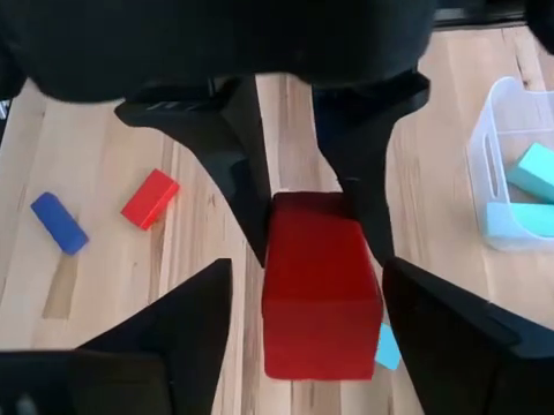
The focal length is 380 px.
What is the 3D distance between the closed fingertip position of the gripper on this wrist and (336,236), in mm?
22

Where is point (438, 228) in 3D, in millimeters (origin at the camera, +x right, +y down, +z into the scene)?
(153, 20, 354)

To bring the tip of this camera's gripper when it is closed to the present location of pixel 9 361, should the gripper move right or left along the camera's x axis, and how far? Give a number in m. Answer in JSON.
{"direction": "left", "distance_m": 0.037}

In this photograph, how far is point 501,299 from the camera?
32.7 cm

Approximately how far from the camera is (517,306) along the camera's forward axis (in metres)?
0.323

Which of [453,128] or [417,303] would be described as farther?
[453,128]

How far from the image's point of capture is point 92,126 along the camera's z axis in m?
0.448

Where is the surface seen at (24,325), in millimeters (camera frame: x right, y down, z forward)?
(-258, 121, 380)

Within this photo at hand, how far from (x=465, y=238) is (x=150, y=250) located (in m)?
0.310

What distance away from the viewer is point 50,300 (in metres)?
0.385

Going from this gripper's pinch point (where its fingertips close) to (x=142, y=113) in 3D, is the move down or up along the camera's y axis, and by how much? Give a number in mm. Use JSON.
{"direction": "up", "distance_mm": 47}

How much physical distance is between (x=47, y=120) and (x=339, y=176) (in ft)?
1.528

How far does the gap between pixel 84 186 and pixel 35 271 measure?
10.5 cm

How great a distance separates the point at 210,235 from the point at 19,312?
0.216 m

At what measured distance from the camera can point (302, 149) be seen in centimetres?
39.9

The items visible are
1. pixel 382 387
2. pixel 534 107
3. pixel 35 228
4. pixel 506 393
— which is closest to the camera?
pixel 506 393

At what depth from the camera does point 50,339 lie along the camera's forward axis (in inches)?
14.63

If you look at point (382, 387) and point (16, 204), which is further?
point (16, 204)

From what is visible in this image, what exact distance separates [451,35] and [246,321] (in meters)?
0.381

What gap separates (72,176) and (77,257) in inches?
3.85

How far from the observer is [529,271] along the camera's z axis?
0.330 metres

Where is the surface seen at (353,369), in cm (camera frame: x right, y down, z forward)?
(2.2, 4.6, 10.6)

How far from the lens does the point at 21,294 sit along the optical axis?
392 millimetres

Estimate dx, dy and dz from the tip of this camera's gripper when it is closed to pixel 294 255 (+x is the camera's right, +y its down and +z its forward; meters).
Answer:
(-0.005, -0.004, 0.009)

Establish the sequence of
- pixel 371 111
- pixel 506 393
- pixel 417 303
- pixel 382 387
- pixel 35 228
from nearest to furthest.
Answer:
pixel 506 393 < pixel 417 303 < pixel 371 111 < pixel 382 387 < pixel 35 228

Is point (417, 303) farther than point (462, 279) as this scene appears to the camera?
No

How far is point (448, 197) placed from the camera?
1.186 feet
